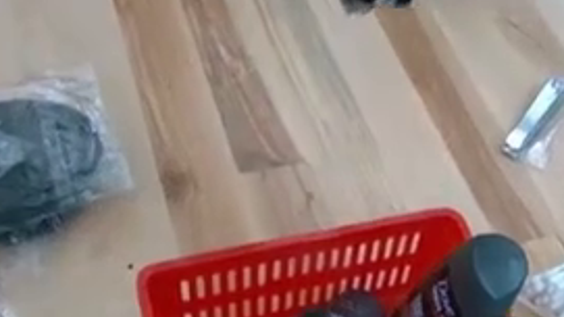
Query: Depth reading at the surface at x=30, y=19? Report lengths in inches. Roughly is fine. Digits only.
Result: 18
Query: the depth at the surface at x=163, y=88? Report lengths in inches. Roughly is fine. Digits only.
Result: 17
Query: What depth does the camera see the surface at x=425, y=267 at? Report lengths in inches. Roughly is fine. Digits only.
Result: 13
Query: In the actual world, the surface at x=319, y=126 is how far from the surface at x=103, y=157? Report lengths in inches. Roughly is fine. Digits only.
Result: 5
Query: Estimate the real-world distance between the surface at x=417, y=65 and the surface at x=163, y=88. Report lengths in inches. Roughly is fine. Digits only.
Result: 7
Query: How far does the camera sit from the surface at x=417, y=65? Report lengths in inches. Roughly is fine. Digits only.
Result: 18
